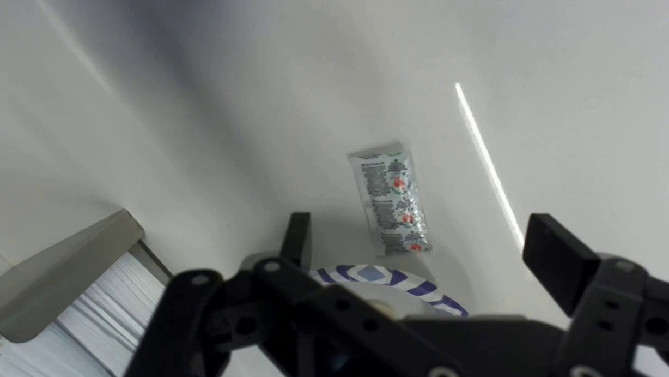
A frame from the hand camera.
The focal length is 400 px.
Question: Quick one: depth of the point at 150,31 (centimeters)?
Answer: 23.4 cm

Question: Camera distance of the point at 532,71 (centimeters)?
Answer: 20.0 cm

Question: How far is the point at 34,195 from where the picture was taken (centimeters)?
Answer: 31.9 cm

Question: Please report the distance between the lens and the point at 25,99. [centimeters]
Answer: 27.6 cm

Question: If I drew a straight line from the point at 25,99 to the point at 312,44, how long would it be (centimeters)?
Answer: 20.7 cm

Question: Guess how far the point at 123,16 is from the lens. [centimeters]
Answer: 23.4 cm

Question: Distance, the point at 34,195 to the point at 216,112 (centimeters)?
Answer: 18.4 cm

